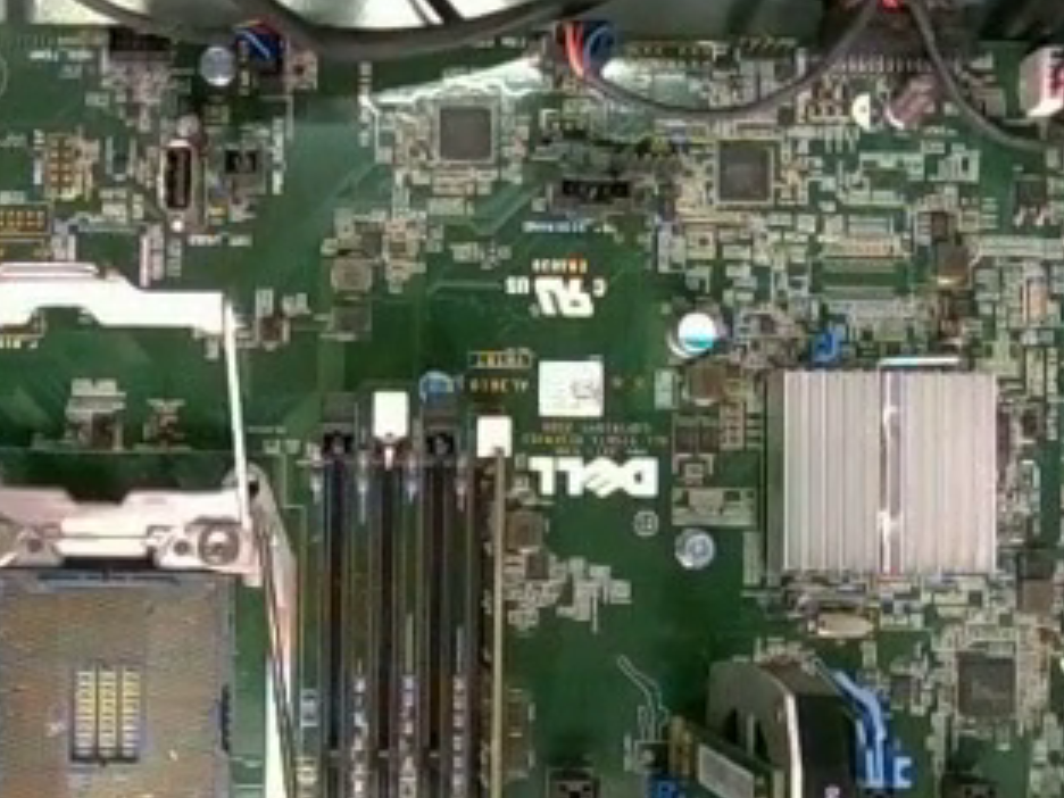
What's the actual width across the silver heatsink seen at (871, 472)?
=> 45mm
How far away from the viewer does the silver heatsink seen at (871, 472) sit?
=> 271mm
